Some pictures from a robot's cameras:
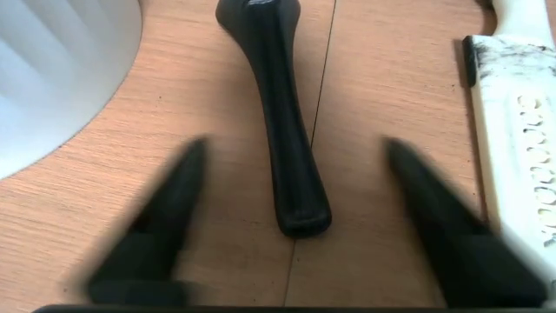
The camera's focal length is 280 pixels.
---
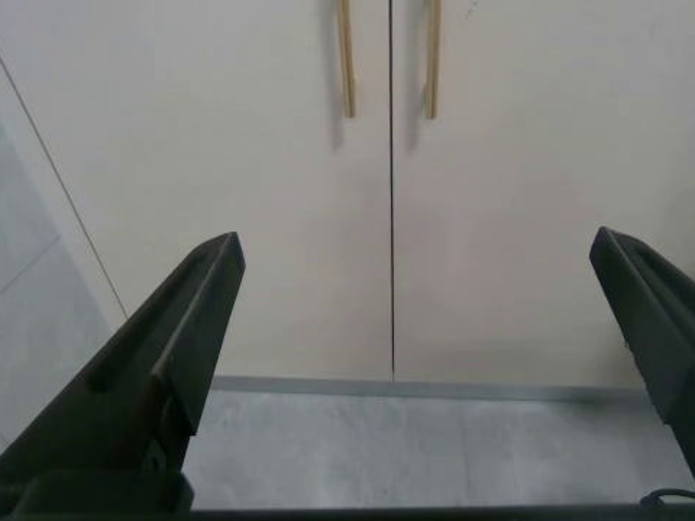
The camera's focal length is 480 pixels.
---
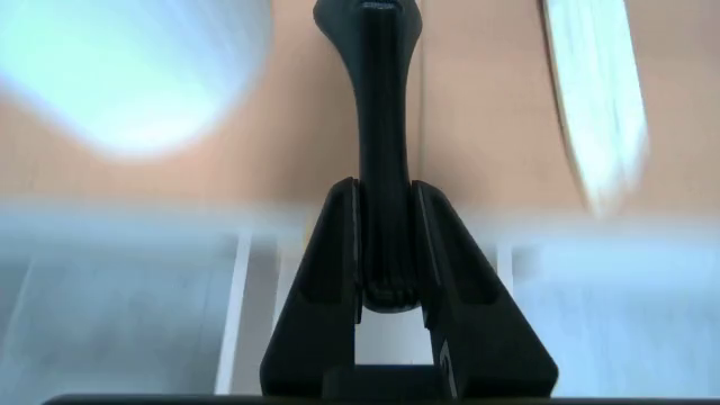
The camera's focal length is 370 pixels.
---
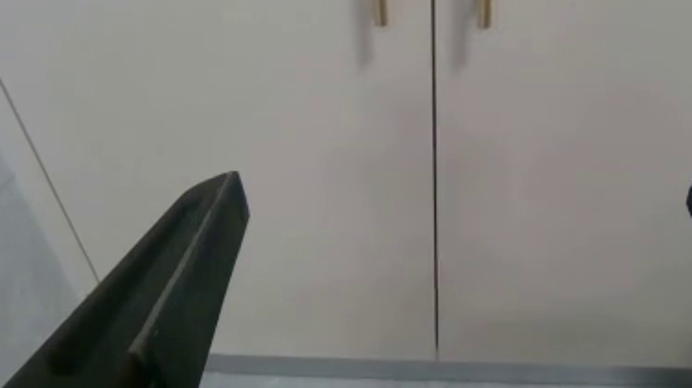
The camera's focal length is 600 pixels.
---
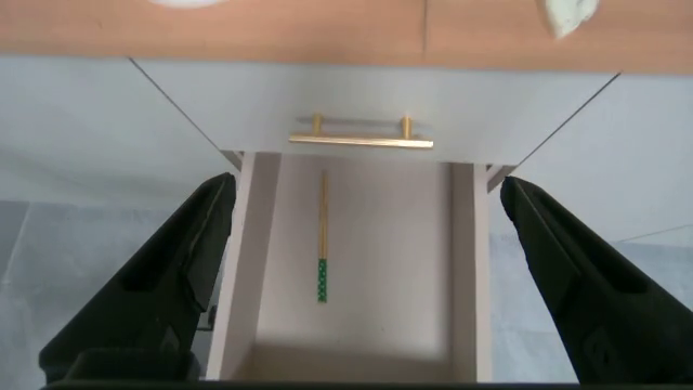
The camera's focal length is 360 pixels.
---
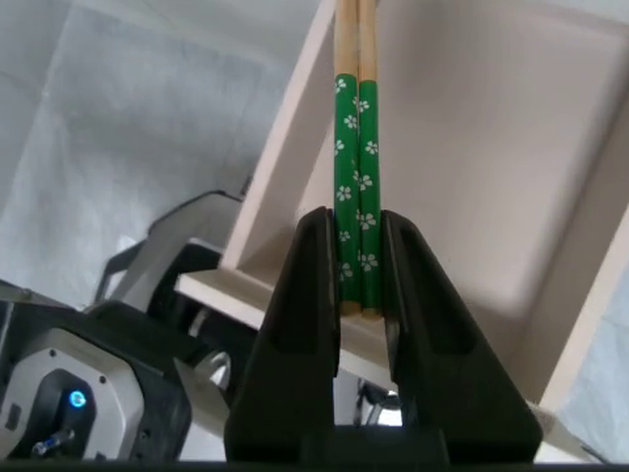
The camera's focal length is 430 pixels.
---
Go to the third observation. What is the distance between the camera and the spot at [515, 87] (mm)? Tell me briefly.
Depth: 202 mm.

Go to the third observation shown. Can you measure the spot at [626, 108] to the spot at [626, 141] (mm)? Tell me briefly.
Around 18 mm.

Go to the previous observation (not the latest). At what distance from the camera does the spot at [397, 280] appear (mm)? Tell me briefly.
About 591 mm.

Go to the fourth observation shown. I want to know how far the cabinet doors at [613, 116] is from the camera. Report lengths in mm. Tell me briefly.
I'd estimate 491 mm.

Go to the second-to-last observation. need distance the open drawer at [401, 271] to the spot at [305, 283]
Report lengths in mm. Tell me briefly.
Roughly 163 mm in a straight line.

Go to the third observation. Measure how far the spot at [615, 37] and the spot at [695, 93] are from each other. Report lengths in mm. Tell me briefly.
I'd say 52 mm.

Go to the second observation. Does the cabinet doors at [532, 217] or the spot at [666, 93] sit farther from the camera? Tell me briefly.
I think the cabinet doors at [532, 217].

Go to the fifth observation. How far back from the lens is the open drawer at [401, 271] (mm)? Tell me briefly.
The camera is 593 mm from the open drawer at [401, 271].

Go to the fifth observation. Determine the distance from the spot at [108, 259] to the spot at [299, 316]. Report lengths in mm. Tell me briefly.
Approximately 721 mm.

